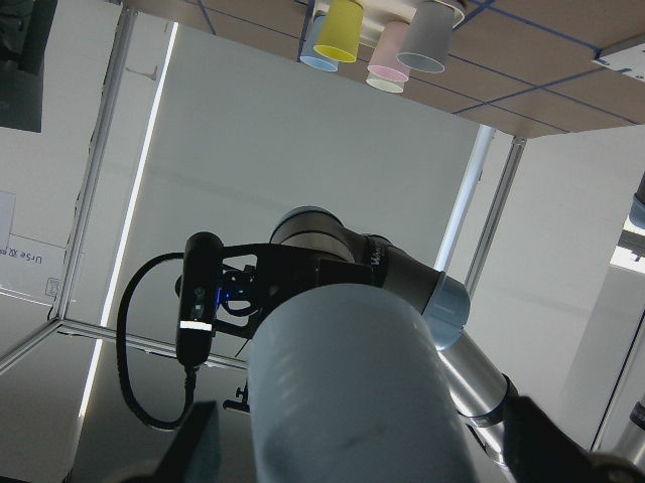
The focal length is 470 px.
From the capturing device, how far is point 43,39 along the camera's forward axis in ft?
3.391

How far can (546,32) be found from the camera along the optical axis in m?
0.681

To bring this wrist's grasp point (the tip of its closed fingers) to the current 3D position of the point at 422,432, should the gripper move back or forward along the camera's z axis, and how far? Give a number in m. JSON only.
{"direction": "back", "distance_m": 0.026}

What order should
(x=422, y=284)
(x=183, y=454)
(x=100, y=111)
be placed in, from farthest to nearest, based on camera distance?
1. (x=100, y=111)
2. (x=422, y=284)
3. (x=183, y=454)

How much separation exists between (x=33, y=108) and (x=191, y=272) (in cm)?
116.0

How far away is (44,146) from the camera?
2.399m

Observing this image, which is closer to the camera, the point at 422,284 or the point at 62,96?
the point at 422,284

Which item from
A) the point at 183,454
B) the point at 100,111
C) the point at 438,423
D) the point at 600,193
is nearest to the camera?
the point at 183,454

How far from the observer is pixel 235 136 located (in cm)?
246.1

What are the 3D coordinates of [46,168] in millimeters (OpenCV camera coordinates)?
(-1437, -379, 2419)

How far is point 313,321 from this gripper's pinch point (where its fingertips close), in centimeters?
3.4

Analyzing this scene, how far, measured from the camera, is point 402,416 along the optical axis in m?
0.137

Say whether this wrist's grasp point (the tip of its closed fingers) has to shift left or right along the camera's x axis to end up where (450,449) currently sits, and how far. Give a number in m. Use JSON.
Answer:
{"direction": "right", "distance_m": 0.025}

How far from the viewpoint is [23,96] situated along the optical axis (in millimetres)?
1113

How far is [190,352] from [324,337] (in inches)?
6.83

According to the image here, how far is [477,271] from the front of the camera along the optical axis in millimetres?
1447

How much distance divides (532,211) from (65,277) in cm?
238.0

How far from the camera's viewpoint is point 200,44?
7.748 feet

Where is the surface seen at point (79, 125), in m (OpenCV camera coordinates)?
(-1.257, -0.597, 2.397)

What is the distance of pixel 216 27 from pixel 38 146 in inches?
66.30

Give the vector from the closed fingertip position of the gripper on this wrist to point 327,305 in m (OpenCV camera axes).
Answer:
(-0.011, -0.033, 0.017)

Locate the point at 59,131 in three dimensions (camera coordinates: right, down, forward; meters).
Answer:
(-1.354, -0.566, 2.393)

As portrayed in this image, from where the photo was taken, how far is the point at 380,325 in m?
0.169

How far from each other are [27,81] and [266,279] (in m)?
1.120

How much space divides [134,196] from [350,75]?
1.628 metres

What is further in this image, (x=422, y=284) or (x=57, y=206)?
(x=57, y=206)

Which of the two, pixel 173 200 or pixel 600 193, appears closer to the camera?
pixel 173 200
